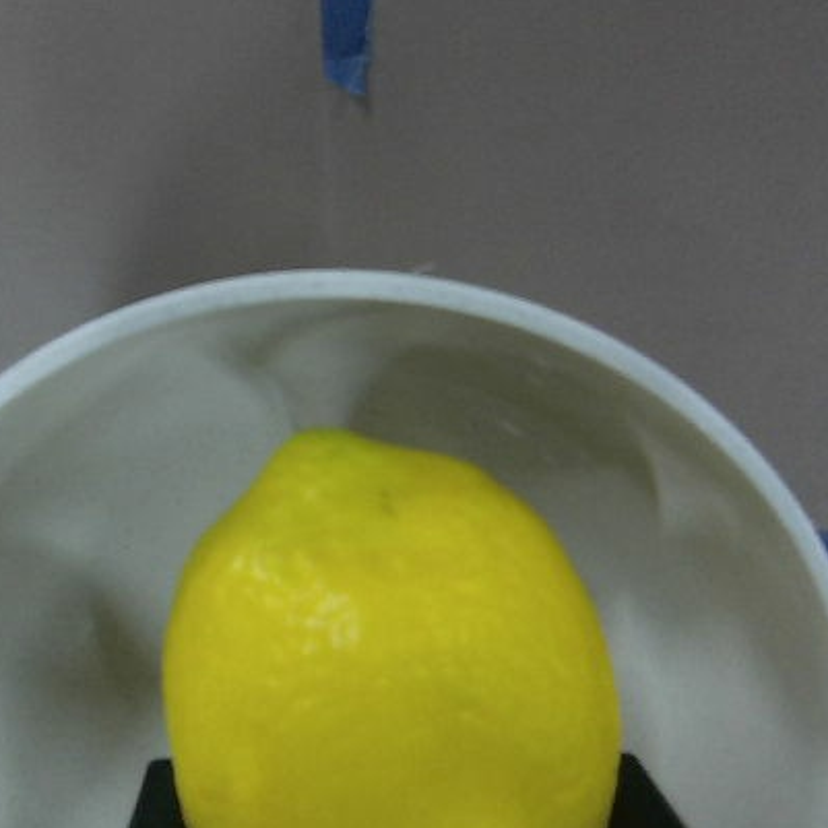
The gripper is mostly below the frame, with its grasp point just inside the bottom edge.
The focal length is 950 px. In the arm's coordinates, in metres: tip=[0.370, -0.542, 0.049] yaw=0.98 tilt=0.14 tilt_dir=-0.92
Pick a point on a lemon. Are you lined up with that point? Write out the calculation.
Lemon: at (391, 709)
Where the gripper would land: (386, 671)
Offset right in the picture ≈ 0.000 m
Offset up in the picture ≈ 0.035 m, ignoring height (the point only appears below the landing spot because of the viewpoint)
Picture right, in the arm's axes = (cos(yaw), sin(yaw)) = (cos(0.98), sin(0.98)) = (0.557, 0.830)
Picture up, in the arm's axes = (-sin(yaw), cos(yaw)) = (-0.830, 0.557)
Move = offset right * picture right + offset up * picture up = 0.000 * (0.557, 0.830) + 0.035 * (-0.830, 0.557) = (-0.029, 0.019) m
Target = tip + move = (0.370, -0.542) + (-0.029, 0.019) = (0.341, -0.523) m
Distance to move = sqrt((-0.029)^2 + 0.019^2) = 0.035 m
Lined up (within 0.02 m)? 0.035 >= 0.02, so no
